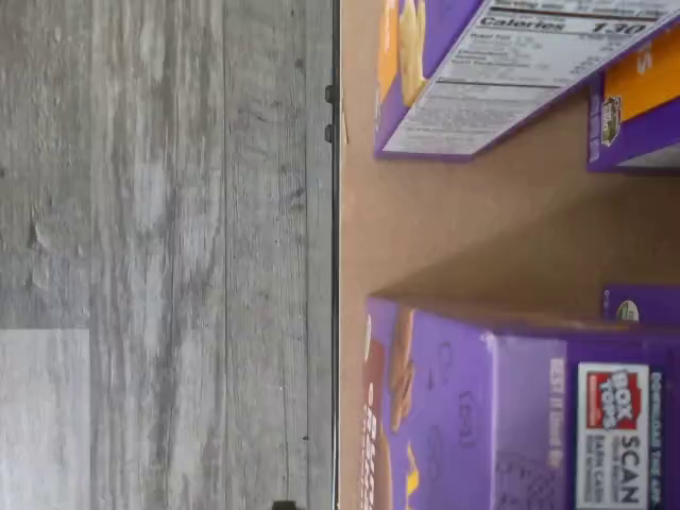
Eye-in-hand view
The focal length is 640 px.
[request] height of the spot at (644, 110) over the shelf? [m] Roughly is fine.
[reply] It's 0.05 m up.
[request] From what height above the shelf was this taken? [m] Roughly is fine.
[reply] The camera is at 0.31 m.
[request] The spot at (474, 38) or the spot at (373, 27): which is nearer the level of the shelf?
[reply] It's the spot at (373, 27).
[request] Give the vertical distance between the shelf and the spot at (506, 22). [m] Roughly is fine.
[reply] It's 0.17 m up.
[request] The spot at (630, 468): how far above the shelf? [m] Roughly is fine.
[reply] Its height is 0.20 m.
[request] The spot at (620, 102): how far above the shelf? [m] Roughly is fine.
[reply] Its height is 0.03 m.
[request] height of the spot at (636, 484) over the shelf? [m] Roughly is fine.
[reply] It's 0.20 m up.
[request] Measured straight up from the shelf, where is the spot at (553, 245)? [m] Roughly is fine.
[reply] It's 0.00 m up.
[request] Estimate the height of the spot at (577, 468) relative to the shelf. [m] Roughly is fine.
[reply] It's 0.20 m up.
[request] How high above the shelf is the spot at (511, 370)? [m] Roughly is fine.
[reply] It's 0.20 m up.
